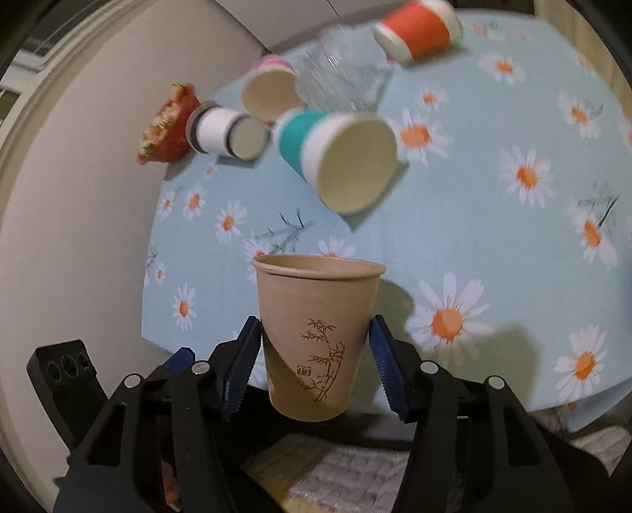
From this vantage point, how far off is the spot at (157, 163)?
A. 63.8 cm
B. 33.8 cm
A

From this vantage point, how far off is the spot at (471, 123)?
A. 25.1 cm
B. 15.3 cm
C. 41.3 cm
B

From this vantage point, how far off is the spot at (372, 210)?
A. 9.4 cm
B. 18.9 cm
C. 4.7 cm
B

